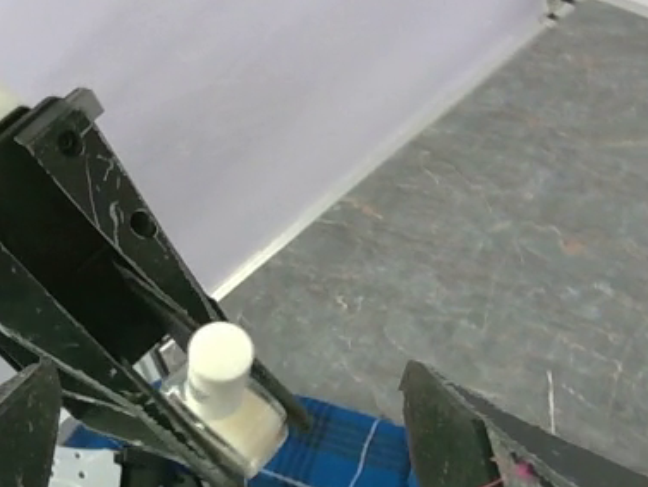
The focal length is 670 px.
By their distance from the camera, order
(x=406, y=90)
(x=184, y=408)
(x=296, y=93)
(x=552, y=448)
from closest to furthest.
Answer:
(x=552, y=448), (x=184, y=408), (x=296, y=93), (x=406, y=90)

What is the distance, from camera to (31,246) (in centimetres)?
20.9

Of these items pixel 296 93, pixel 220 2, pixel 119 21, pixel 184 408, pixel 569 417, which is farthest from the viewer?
pixel 296 93

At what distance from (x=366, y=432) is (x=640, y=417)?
9.01 inches

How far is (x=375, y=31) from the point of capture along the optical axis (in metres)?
0.855

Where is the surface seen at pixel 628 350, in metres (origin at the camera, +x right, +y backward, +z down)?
(0.267, -0.624, 0.095)

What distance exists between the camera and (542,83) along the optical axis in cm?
84.5

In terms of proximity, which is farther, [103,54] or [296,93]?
[296,93]

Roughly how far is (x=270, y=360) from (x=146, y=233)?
1.932 feet

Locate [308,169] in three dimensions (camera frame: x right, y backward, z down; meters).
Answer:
(-0.023, -0.918, -0.099)

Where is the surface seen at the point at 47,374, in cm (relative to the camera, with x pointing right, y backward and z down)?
(-5.6, -13.0, 2.7)

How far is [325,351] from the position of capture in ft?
2.477

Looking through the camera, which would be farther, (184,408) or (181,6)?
(181,6)

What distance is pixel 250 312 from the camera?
837 millimetres

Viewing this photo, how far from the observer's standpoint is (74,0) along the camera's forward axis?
654mm

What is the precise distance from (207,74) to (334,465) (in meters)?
0.450

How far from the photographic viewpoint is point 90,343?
0.193 meters

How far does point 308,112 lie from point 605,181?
1.158 ft

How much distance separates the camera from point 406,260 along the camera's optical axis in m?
0.782

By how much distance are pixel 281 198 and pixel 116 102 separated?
0.274m

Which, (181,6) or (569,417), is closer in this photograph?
(569,417)

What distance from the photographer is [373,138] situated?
94.7 centimetres

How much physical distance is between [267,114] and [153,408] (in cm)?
68.2
